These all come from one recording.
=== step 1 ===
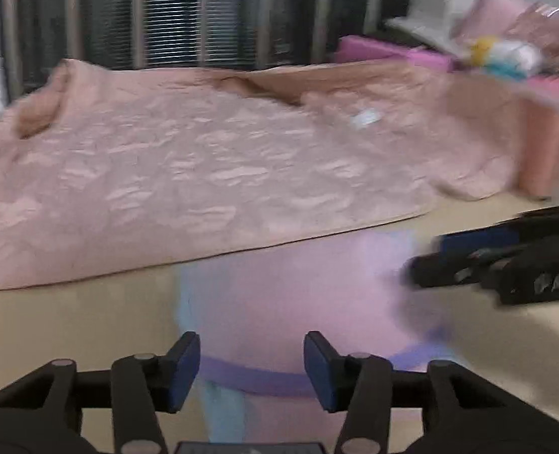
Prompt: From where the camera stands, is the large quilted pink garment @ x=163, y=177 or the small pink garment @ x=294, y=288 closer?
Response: the small pink garment

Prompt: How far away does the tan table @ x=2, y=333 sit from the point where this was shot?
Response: 19.5 cm

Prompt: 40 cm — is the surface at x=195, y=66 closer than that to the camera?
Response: nope

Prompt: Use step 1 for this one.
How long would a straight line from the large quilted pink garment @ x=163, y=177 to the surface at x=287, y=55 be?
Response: 63.2 cm

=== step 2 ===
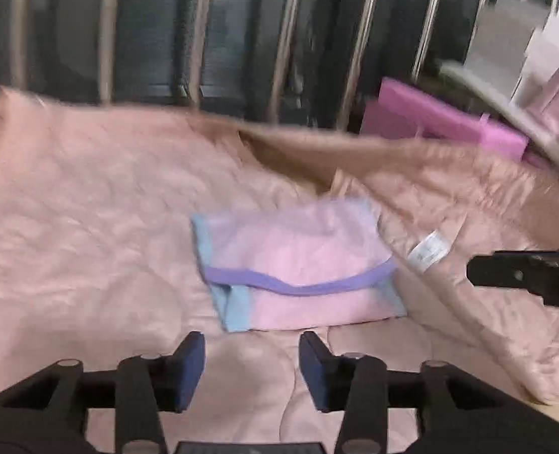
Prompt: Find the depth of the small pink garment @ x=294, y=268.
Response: 27.8 cm

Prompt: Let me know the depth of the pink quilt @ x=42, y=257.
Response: 27.2 cm

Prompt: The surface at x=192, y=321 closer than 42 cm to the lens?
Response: yep

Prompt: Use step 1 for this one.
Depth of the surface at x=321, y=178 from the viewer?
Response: 40.4 cm

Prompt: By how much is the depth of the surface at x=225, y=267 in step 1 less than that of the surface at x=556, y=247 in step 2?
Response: 6.1 cm

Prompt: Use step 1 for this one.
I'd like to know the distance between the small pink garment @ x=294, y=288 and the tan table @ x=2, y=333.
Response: 21.0 cm

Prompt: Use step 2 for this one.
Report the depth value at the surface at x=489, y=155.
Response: 40.0 cm

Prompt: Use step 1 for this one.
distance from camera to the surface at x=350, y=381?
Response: 9.2 cm

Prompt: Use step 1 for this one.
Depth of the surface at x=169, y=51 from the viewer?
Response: 72.0 cm

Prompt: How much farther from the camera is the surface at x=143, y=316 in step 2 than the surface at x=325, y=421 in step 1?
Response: 7.0 cm

